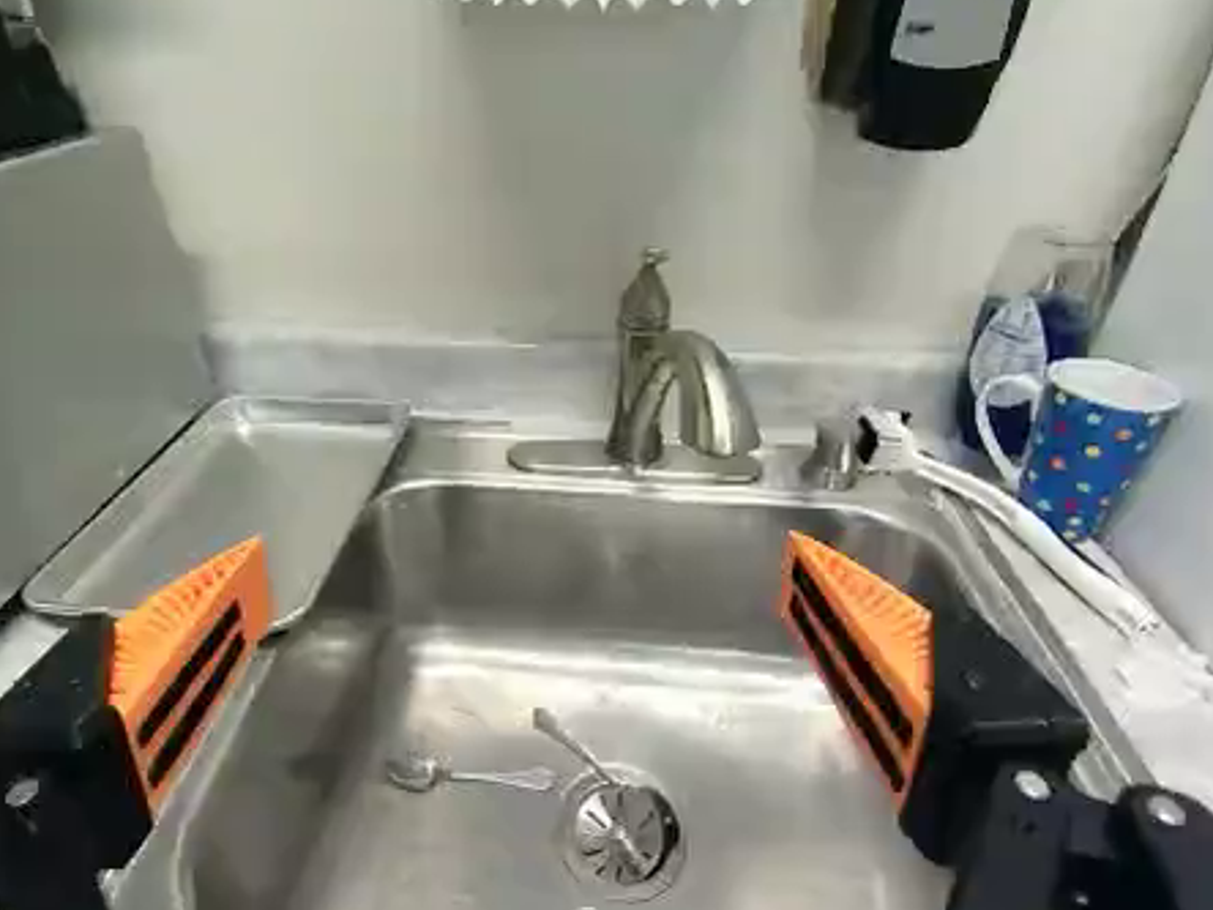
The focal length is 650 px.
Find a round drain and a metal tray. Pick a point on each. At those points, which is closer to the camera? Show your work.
Round drain: pixel (621, 840), depth ≈ 57.2 cm
Metal tray: pixel (282, 471), depth ≈ 67.7 cm
Depths: 57.2 < 67.7
Answer: round drain
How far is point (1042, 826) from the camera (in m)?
0.097
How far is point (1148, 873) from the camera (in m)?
0.092
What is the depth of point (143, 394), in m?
0.635
